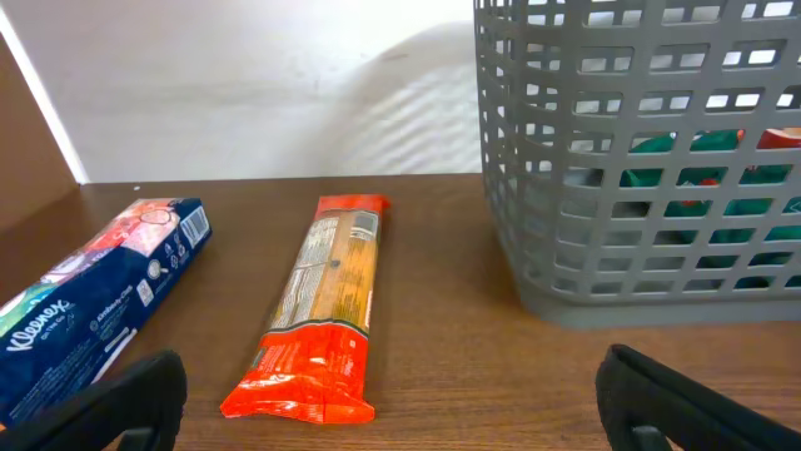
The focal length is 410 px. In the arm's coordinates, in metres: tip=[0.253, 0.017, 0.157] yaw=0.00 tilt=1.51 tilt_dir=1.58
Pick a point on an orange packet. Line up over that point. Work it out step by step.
Orange packet: at (302, 383)
Spot straight below the gripper: below the image
Error right in the image ≈ -0.069 m
Error up in the image ≈ 0.111 m
Image right, in the arm's axes = (cos(yaw), sin(yaw)) = (cos(0.00), sin(0.00)) = (1.000, 0.000)
Image up, in the arm's axes = (-sin(yaw), cos(yaw)) = (0.000, 1.000)
Move = error right × image right + error up × image up = -0.069 × (1.000, 0.000) + 0.111 × (0.000, 1.000) = (-0.069, 0.111) m
New position = tip + move = (0.253, 0.017) + (-0.069, 0.111) = (0.184, 0.128) m
Distance to move = √((-0.069)² + 0.111²) = 0.131 m
Lined up already (within 0.02 m)? 0.131 ≥ 0.02, so no
